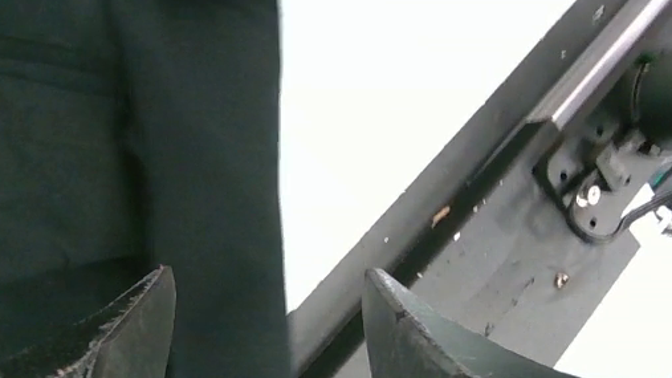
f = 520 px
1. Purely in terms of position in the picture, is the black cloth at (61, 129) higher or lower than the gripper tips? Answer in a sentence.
In the picture, the black cloth at (61, 129) appears higher than the gripper tips.
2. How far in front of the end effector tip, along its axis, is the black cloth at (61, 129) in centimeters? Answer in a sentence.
To be level with the black cloth at (61, 129), the gripper must still advance 7.8 centimeters.
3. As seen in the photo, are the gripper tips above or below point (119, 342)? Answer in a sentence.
The gripper tips appear above point (119, 342) in the photo.
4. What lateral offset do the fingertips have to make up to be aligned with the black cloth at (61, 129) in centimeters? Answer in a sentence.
The lateral offset of the black cloth at (61, 129) from the gripper fingertips is 8.2 centimeters to the left.
